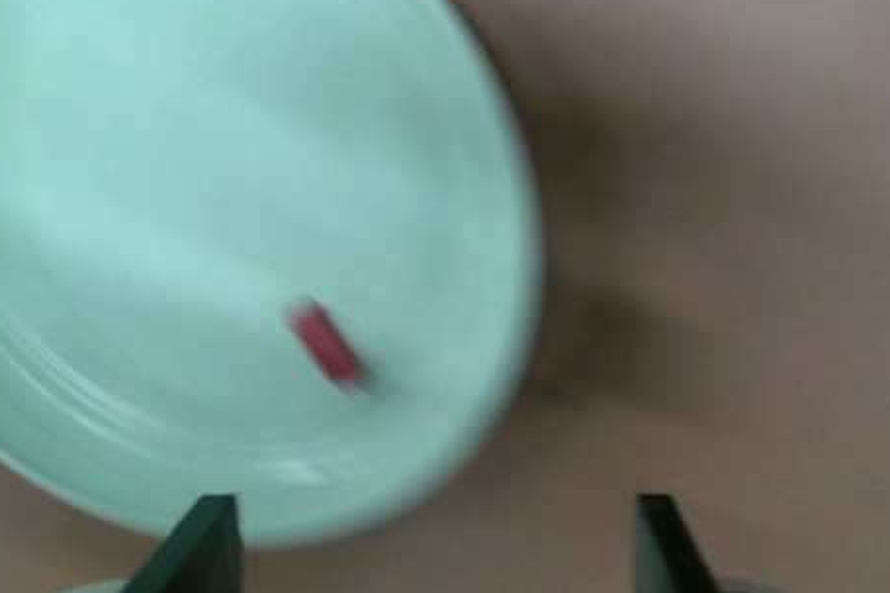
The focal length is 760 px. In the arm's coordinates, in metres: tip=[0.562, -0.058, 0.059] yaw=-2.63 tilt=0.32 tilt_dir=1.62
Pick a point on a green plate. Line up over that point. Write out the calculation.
Green plate: at (169, 104)
Spot straight below the gripper: (471, 400)
Gap right in the image ≈ -0.086 m
Gap up in the image ≈ 0.075 m
Image right, in the arm's axes = (cos(yaw), sin(yaw)) = (cos(-2.63), sin(-2.63)) = (-0.872, -0.490)
Image up, in the arm's axes = (-sin(yaw), cos(yaw)) = (0.490, -0.872)
Move = gap right × image right + gap up × image up = -0.086 × (-0.872, -0.490) + 0.075 × (0.490, -0.872) = (0.112, -0.023) m
New position = tip + move = (0.562, -0.058) + (0.112, -0.023) = (0.674, -0.081) m
Length of the move = √(0.112² + (-0.023)²) = 0.114 m
Lined up to begin with (within 0.02 m)? 0.114 ≥ 0.02, so no
